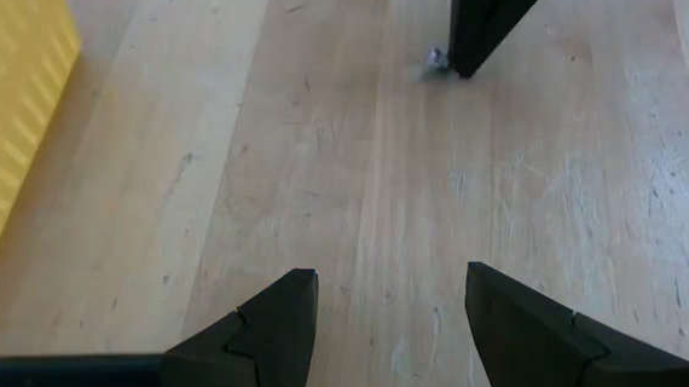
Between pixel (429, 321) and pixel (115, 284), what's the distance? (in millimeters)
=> Estimated: 94 mm.
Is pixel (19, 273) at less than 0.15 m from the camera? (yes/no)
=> Yes.
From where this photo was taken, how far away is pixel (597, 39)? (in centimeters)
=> I'd estimate 17.4 cm.
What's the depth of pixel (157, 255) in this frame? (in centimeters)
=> Approximately 11.7 cm.
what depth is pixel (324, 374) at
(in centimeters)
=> Maybe 11.1 cm.
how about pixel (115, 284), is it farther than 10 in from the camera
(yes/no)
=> No.
